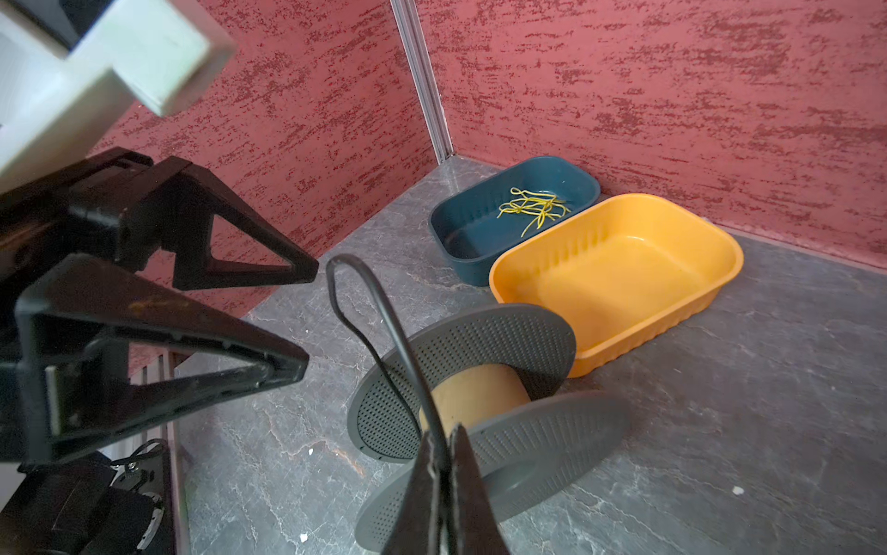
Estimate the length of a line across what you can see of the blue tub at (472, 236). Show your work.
Actual size ≈ 24.6 cm
Edges: (446, 257), (570, 162)
Size in pixels = √((570 − 446)² + (257 − 162)²) = 156 px
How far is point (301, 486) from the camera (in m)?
0.359
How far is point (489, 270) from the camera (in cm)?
43.8
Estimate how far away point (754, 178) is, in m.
0.378
